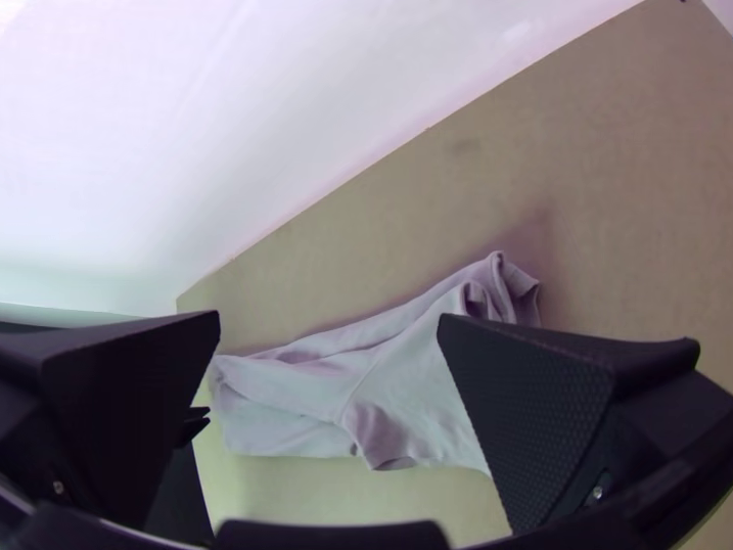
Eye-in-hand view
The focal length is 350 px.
1. Could you figure out which of the spot at 357,123 and the spot at 456,65 is farther away?
The spot at 357,123
2. How far is the spot at 348,405 from the spot at 299,333?
13.1 cm
3. what depth is the spot at 41,130 at
22.8 cm
4. Which has the lower depth value, the spot at 348,405 or the spot at 299,333?
The spot at 348,405
